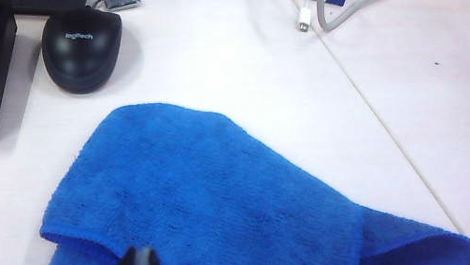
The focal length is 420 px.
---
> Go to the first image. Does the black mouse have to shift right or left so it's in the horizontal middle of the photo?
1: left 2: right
2
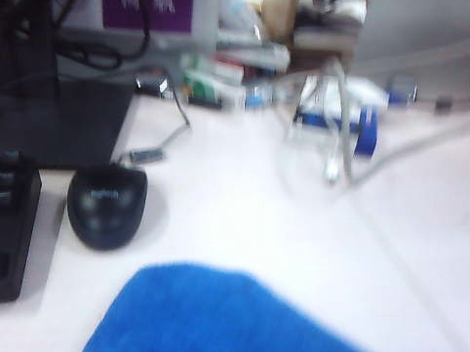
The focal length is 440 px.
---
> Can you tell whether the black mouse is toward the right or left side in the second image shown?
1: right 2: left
2
